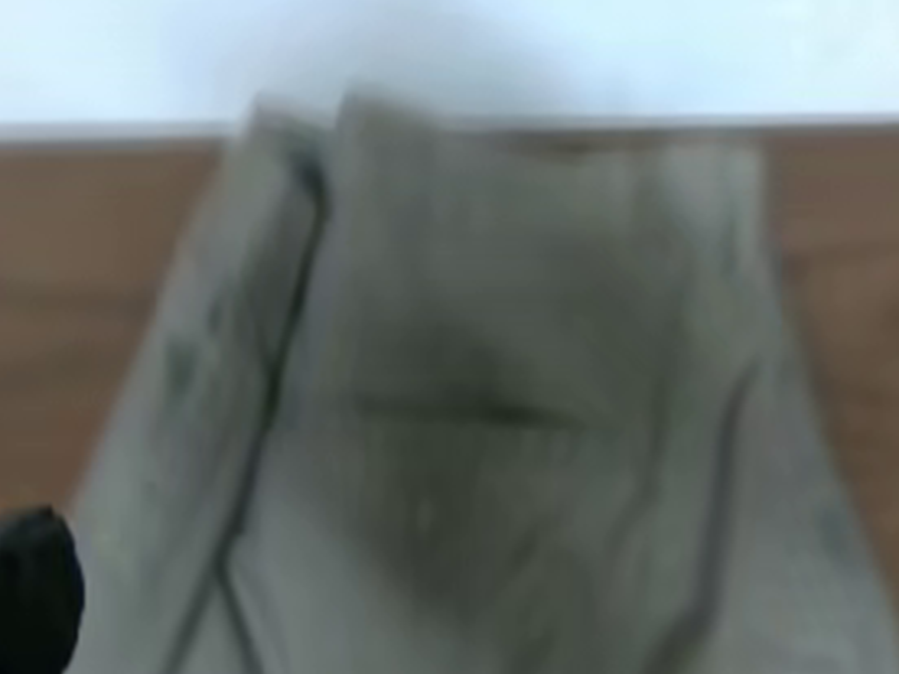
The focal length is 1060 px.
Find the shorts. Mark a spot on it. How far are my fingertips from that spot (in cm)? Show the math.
Where the fingertips would meet: pixel (571, 558), depth ≈ 9.5 cm
Shorts: pixel (480, 444), depth ≈ 33.6 cm
Forward = object depth - fingertip depth = 33.6 - 9.5 = 24.1 cm
Right of the fingertips ≈ -3.1 cm
Down from the fingertips ≈ 4.9 cm
Total distance = √(forward² + right² + down²) = √(24.1² + (-3.1)² + 4.9²) = 24.8 cm
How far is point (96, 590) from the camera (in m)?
0.27
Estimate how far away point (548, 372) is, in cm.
35.6
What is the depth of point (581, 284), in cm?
37.3
